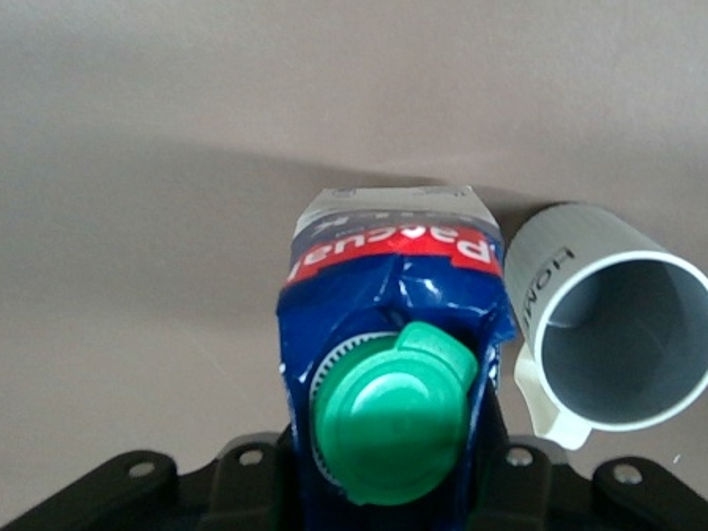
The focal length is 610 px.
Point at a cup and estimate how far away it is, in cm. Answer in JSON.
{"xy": [622, 320], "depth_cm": 32.2}
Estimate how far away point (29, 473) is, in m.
0.352
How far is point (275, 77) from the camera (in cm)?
31.0
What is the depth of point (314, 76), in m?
0.311
